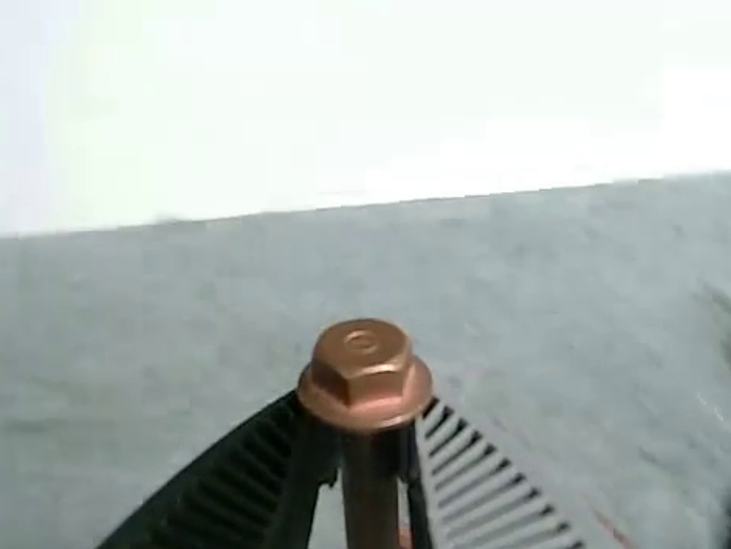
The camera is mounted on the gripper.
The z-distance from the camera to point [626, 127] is 23 inches.
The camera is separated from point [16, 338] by 17 inches.
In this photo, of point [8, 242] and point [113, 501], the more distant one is point [8, 242].
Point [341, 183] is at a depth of 22 inches.
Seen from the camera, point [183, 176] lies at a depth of 21 inches.
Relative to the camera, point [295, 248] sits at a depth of 20 inches.
